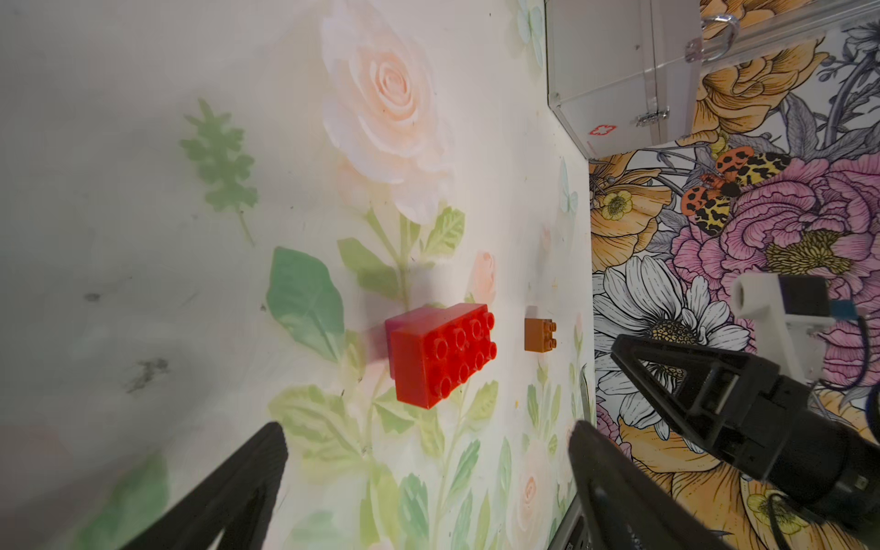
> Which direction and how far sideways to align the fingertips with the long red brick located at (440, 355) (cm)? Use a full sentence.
The lateral offset of the long red brick located at (440, 355) from the gripper fingertips is 0.4 cm right.
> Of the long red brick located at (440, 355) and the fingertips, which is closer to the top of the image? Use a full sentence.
The long red brick located at (440, 355) is closer to the top edge than the fingertips.
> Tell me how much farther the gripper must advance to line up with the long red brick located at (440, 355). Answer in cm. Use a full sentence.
To be level with the long red brick located at (440, 355), the gripper must still advance 4.7 cm.
